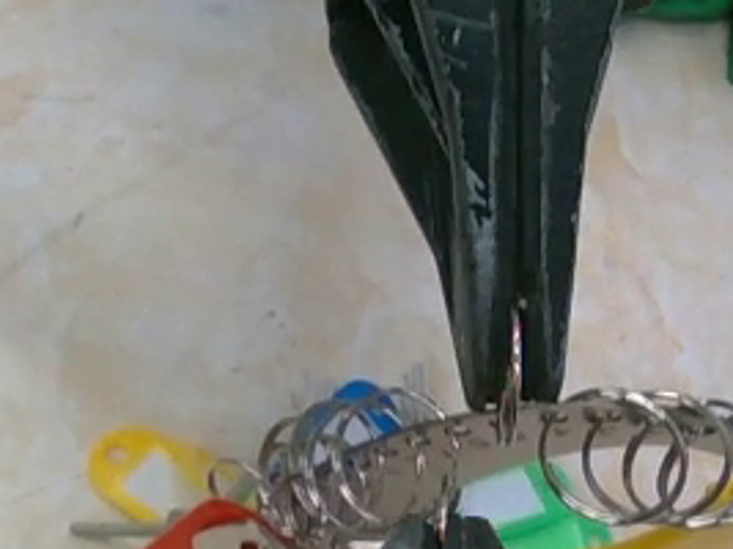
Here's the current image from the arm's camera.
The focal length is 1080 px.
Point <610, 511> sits 16.4cm from the camera.
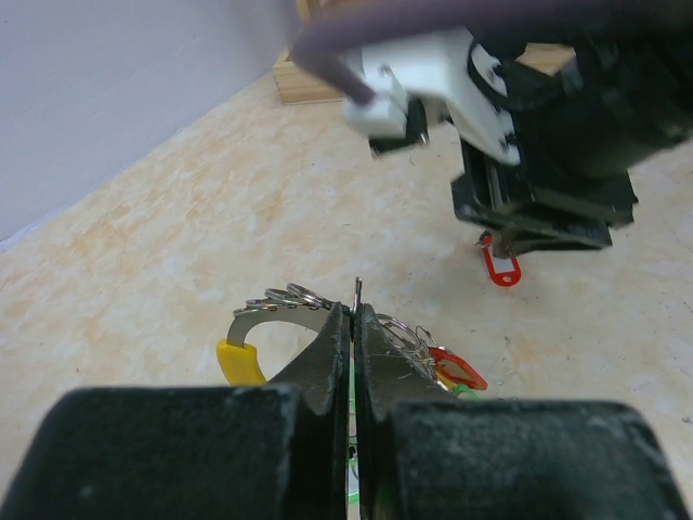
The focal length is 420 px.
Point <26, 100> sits 45.6cm from the camera.
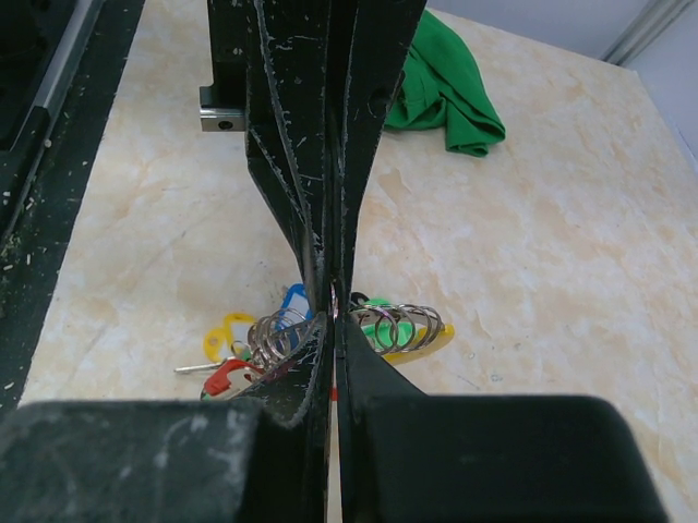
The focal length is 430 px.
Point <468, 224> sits 40.0cm from the camera.
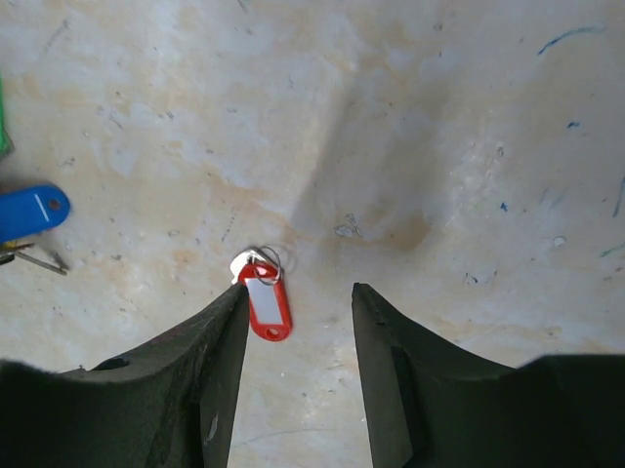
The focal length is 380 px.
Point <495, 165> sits 14.1cm from the camera.
